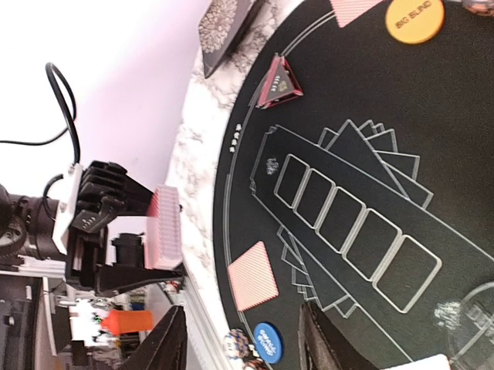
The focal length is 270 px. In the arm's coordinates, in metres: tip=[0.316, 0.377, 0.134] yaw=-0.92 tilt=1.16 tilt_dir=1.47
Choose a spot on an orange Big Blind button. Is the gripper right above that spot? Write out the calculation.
Orange Big Blind button: pixel (414, 21)
Where the gripper would land: (393, 276)
Offset right in the picture ≈ 0.058 m
Offset up in the picture ≈ 0.173 m
Picture right, in the arm's axes = (cos(yaw), sin(yaw)) = (cos(-0.92), sin(-0.92)) = (0.606, -0.796)
Picture up, in the arm's axes = (-sin(yaw), cos(yaw)) = (0.796, 0.606)
Move = offset right * picture right + offset up * picture up = 0.058 * (0.606, -0.796) + 0.173 * (0.796, 0.606) = (0.173, 0.059) m
New position = tip + move = (0.316, 0.377) + (0.173, 0.059) = (0.489, 0.436) m
Distance to move = sqrt(0.173^2 + 0.059^2) = 0.183 m
Lined up (within 0.02 m)? 0.183 >= 0.02, so no
